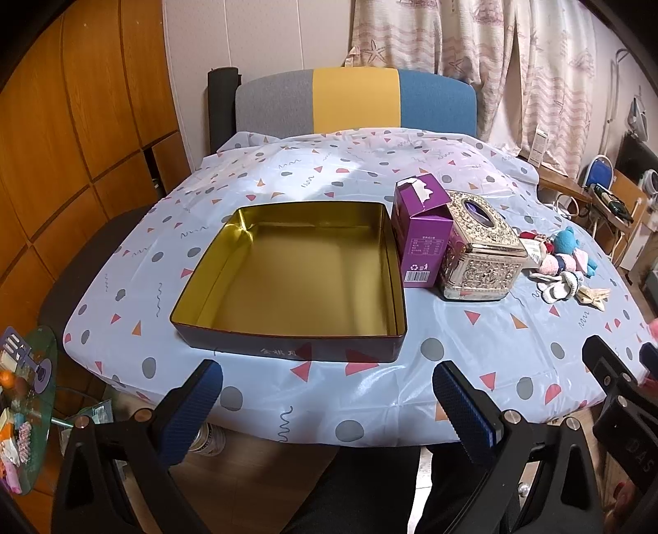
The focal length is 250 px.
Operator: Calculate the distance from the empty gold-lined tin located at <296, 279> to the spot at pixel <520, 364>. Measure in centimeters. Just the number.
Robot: 35.0
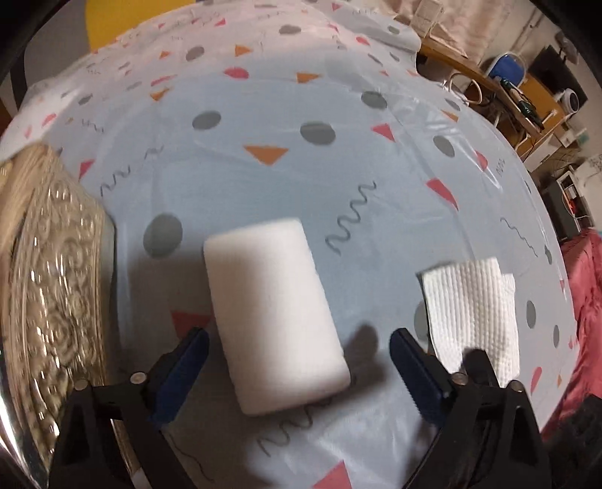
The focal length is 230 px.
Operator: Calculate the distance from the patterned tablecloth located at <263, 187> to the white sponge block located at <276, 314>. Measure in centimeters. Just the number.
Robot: 9.8
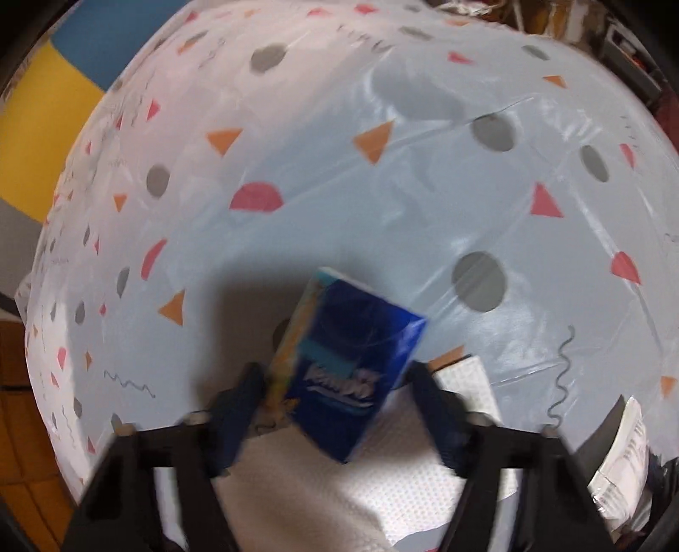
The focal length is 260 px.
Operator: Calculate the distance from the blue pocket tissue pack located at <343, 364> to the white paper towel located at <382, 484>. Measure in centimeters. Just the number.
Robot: 7.8
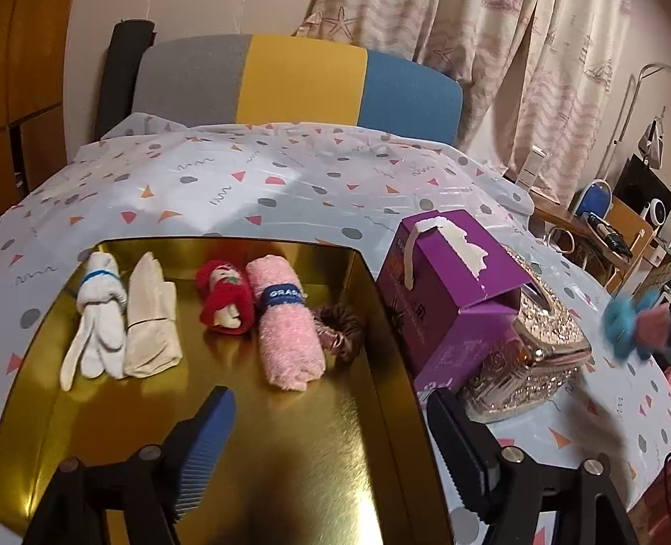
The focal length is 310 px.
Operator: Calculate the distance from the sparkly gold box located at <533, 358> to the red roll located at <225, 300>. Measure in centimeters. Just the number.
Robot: 23.5
